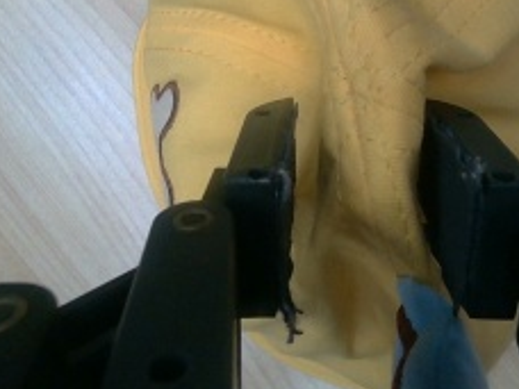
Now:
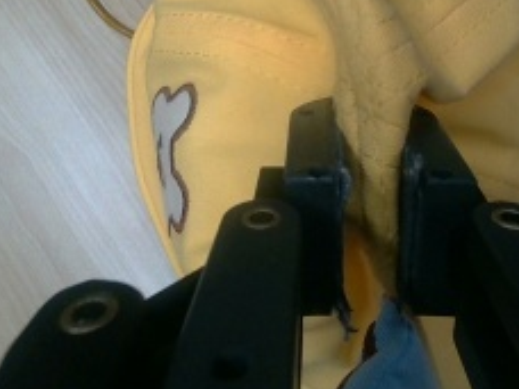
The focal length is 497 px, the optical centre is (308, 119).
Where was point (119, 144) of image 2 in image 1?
[49, 106]
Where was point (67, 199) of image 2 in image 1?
out of view
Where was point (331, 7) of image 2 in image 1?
moved
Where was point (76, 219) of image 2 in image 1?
[3, 213]
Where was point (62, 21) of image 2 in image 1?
out of view
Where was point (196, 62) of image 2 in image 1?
moved
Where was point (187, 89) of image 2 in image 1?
moved
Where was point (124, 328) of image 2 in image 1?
on the gripper
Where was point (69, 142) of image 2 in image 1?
out of view
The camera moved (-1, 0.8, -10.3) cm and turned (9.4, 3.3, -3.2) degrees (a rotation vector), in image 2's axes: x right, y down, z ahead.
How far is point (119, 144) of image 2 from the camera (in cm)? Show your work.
Match in image 1: (49, 106)
Lens distortion: small
Without the rotation = (49, 106) rotated by (-9.4, -3.3, 3.2) degrees = (8, 173)
Parallax in x = 8 - 119 = -111 px
Pixels from centre = 8 - 308 = -300 px
Depth = (focal length * move right - pixels from centre * move ahead) / parallax = (497 * (-1) - (-300) * (-10.3)) / (-111) = (-497 - 3090) / (-111) = -3587 / (-111) = 32.3 cm
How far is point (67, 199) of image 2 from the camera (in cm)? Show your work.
Match in image 1: out of view, so can't triangulate
Depth ~ 31.4 cm
